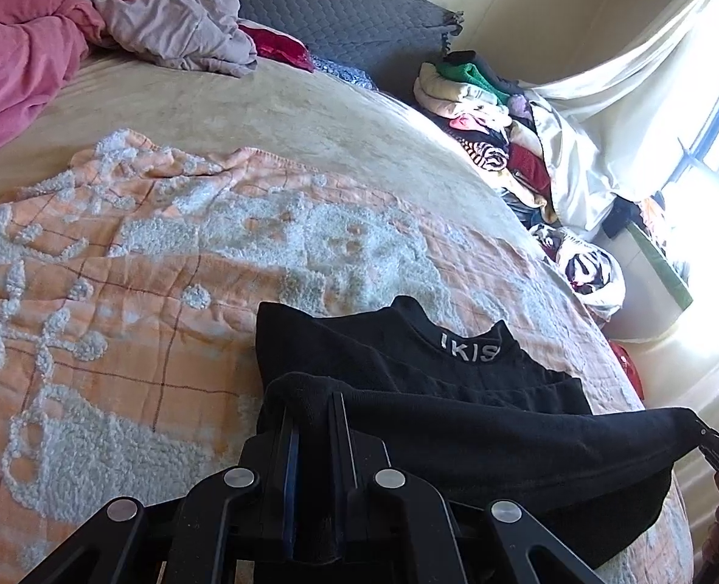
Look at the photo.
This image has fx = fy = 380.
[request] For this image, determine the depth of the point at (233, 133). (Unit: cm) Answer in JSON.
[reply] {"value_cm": 52.3}
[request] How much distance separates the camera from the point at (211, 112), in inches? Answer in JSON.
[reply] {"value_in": 22.1}
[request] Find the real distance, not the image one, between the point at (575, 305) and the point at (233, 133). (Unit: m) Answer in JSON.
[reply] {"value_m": 0.706}
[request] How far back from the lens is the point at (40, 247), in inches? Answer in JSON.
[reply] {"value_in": 8.1}
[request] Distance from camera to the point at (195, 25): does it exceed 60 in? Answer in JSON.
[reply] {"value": false}
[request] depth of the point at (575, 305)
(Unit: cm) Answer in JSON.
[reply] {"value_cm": 67.8}
